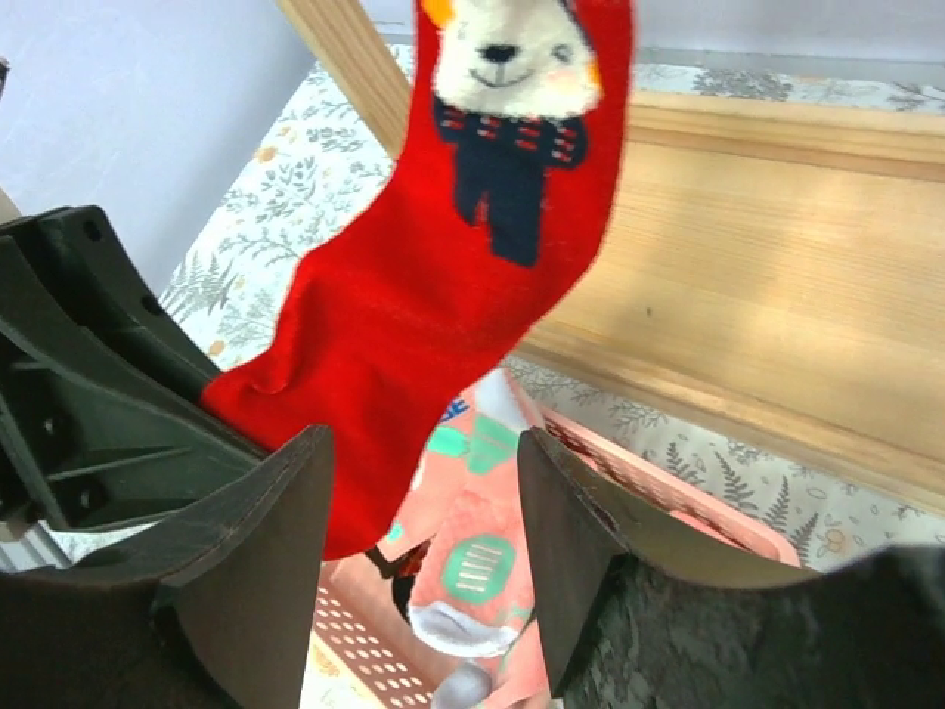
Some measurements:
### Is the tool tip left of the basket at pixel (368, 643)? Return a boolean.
false

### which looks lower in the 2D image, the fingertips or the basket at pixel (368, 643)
the basket at pixel (368, 643)

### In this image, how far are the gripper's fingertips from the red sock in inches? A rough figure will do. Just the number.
2

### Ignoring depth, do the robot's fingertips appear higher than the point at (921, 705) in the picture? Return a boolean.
true

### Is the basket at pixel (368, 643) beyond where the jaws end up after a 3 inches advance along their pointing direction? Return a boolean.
false

